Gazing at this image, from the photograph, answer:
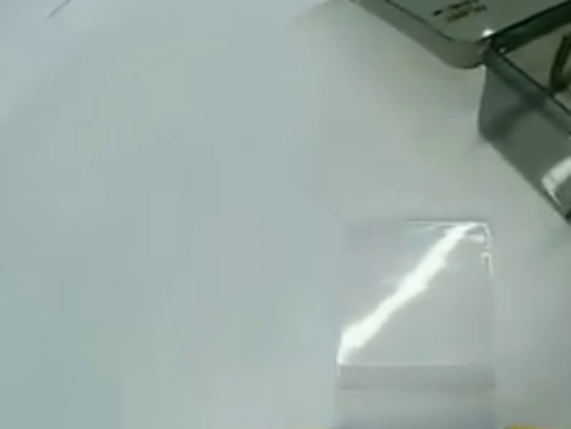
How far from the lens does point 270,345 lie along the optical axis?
0.453 ft

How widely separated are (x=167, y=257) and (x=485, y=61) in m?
0.14

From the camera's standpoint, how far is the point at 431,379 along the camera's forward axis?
118 millimetres

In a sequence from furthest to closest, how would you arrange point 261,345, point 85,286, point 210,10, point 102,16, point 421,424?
point 102,16 → point 210,10 → point 85,286 → point 261,345 → point 421,424

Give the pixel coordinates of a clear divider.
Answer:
(415, 292)

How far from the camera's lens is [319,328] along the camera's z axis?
0.14 metres

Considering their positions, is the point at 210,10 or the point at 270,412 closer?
the point at 270,412

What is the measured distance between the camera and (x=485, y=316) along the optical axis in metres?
0.12

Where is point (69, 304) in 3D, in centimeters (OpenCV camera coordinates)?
(-10.5, 3.8, 17.3)

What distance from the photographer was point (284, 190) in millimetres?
163

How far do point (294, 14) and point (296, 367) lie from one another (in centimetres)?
18.0

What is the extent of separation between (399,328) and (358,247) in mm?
32

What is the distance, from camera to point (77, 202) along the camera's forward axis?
0.650ft

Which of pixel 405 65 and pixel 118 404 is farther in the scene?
pixel 405 65

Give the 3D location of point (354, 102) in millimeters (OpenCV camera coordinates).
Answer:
(28, -48, 173)

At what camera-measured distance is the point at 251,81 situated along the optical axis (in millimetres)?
196

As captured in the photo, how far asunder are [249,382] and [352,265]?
55mm

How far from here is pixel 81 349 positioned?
16.2cm
